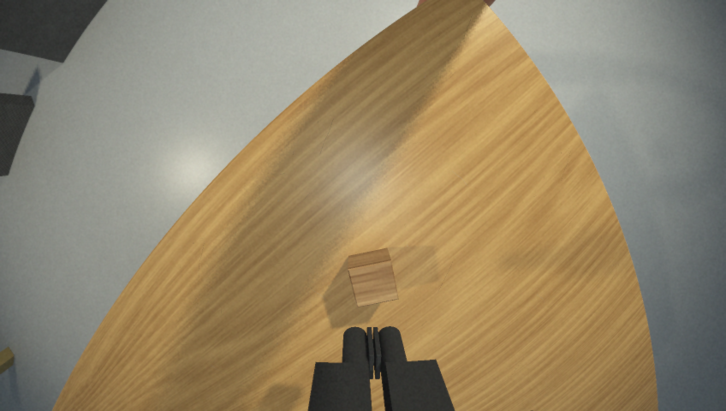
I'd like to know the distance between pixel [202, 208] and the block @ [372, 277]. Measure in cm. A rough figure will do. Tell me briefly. It comes to 16 cm.
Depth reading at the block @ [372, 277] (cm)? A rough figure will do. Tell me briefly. Maybe 23 cm.
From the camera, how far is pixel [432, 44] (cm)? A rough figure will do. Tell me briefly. Looks like 23 cm.
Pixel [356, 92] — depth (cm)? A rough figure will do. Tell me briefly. Roughly 23 cm.
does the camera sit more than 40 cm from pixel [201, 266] no
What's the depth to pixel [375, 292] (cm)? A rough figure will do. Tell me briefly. 23 cm.
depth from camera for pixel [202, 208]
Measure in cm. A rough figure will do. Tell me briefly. The camera is 25 cm from pixel [202, 208].
